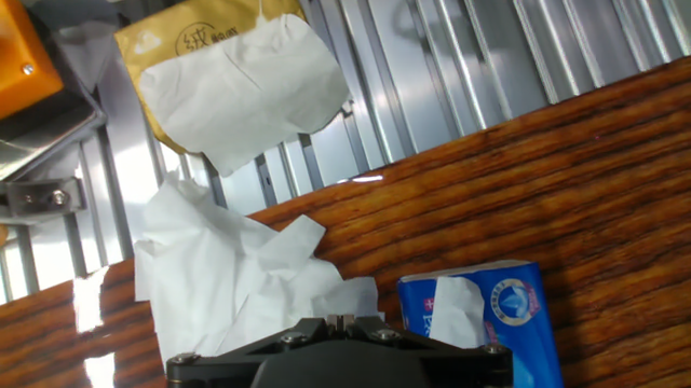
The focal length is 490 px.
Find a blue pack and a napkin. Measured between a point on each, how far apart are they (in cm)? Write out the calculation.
Blue pack: pixel (507, 279), depth: about 32.7 cm
Napkin: pixel (253, 91), depth: about 34.3 cm
Difference in the image plane: about 21.7 cm
Depth difference = 34.3 - 32.7 = 1.6 cm
Straight-line distance = sqrt(difference in the image plane^2 + depth difference^2) = sqrt(21.7^2 + 1.6^2) = 21.8 cm
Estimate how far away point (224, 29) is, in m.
0.347
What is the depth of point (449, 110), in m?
0.396
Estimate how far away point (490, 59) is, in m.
0.400
